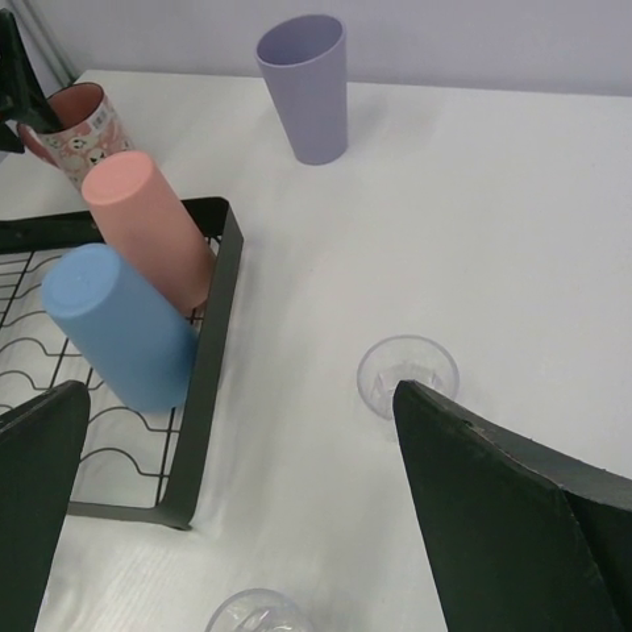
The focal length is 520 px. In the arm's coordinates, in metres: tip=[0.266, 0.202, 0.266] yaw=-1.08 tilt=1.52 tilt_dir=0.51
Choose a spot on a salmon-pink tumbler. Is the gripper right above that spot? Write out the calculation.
Salmon-pink tumbler: at (142, 220)
Where the gripper would land: (343, 568)
Offset right in the image ~ -0.112 m
Offset up in the image ~ 0.223 m
Image right, in the arm's axes = (cos(yaw), sin(yaw)) = (cos(-1.08), sin(-1.08)) = (0.471, -0.882)
Image up, in the arm's axes = (-sin(yaw), cos(yaw)) = (0.882, 0.471)
Move = offset right * image right + offset up * image up = -0.112 * (0.471, -0.882) + 0.223 * (0.882, 0.471) = (0.144, 0.204) m
Target = tip + move = (0.266, 0.202) + (0.144, 0.204) = (0.410, 0.406) m
Length of the move = sqrt(0.144**2 + 0.204**2) = 0.250 m
Lined up (within 0.02 m)? 0.250 >= 0.02, so no
